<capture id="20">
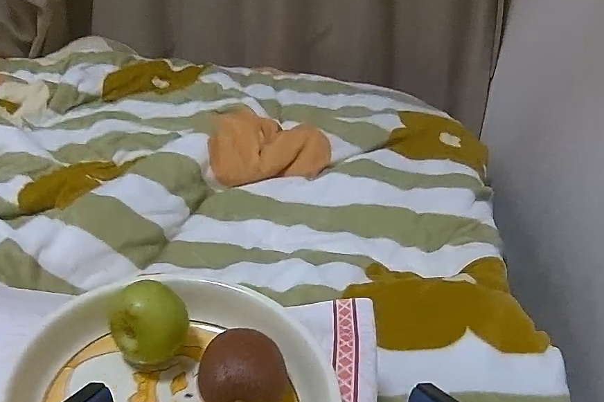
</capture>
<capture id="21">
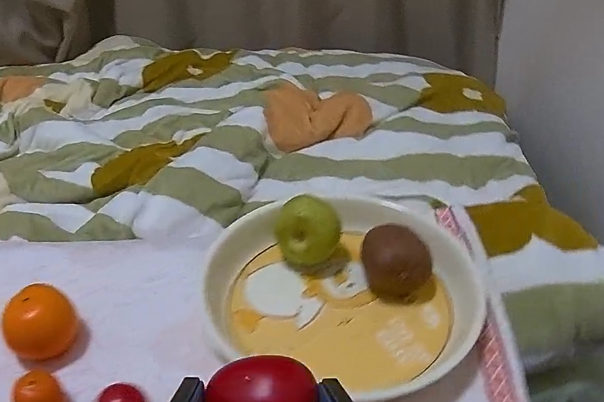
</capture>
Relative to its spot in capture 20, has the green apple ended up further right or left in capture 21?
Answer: right
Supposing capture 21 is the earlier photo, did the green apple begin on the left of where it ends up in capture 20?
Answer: no
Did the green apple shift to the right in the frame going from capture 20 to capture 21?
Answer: yes
